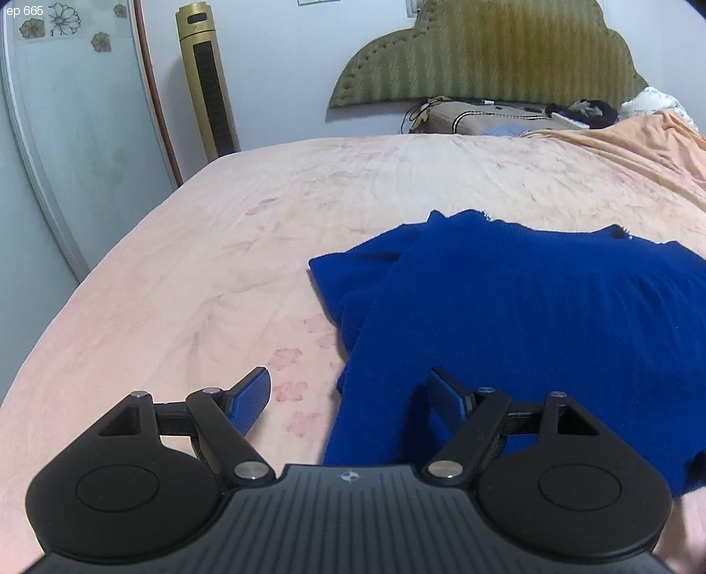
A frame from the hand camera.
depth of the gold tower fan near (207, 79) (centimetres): 87.3
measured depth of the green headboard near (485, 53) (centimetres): 106.7
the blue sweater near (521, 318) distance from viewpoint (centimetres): 20.1
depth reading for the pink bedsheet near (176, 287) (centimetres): 28.8
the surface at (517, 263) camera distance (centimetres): 24.6
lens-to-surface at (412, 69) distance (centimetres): 111.6
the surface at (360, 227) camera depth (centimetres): 33.7
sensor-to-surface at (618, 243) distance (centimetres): 26.5
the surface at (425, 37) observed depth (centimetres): 102.9
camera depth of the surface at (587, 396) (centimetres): 15.5
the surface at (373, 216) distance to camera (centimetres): 35.2
